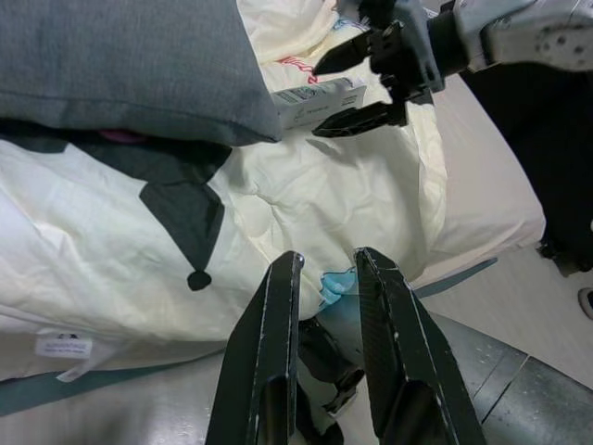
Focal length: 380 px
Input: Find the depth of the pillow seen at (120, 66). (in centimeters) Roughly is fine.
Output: 22 centimeters.
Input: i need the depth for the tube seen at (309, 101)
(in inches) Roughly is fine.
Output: 14 inches.
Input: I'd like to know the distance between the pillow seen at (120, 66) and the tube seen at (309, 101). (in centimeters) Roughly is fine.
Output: 18 centimeters.
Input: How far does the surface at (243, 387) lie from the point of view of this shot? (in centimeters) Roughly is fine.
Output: 7 centimeters.
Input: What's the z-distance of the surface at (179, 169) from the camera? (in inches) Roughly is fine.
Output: 11 inches.
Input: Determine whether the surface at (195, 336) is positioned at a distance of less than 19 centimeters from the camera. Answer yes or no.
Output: No.
